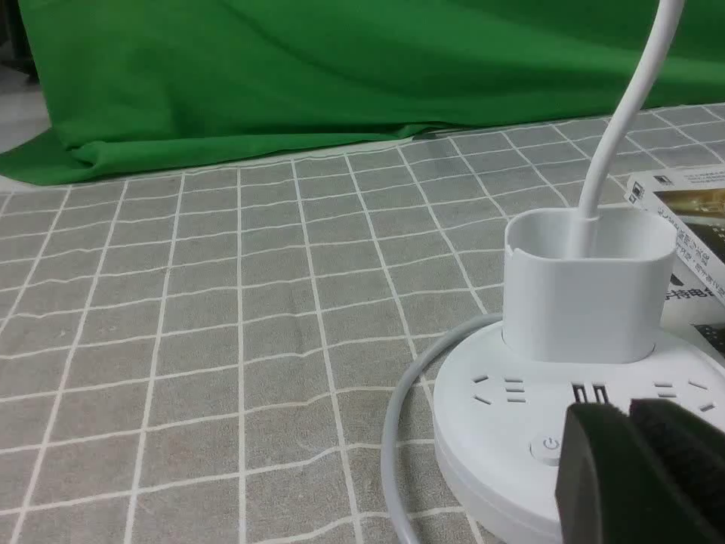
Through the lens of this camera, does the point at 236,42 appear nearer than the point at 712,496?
No

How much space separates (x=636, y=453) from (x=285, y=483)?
0.223m

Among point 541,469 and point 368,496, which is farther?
point 368,496

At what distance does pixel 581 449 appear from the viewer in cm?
10.5

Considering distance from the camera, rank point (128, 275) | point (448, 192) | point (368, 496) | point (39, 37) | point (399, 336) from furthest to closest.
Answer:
point (39, 37), point (448, 192), point (128, 275), point (399, 336), point (368, 496)

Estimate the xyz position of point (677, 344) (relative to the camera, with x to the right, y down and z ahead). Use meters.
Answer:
(0.145, 0.033, 0.315)

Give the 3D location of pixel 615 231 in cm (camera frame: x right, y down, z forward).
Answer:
(11.4, -1.8, 30.8)

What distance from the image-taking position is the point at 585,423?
10.6cm

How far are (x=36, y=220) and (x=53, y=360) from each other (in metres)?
0.194

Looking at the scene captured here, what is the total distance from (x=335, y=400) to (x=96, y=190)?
0.343 meters

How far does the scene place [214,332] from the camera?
396 mm

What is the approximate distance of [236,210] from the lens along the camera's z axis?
52.8 centimetres

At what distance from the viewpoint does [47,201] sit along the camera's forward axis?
22.26 inches

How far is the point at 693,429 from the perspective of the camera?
0.104m

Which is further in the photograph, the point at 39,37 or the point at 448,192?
the point at 39,37

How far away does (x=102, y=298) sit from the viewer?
0.436 m

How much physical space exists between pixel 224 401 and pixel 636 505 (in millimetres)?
280

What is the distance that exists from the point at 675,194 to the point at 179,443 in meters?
0.316

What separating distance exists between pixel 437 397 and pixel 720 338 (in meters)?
0.160

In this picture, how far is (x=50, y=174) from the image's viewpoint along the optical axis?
605 millimetres

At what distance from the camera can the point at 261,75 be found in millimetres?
609

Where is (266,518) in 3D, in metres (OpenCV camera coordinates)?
(-0.040, 0.103, 0.283)

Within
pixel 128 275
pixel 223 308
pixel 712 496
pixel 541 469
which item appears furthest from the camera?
pixel 128 275
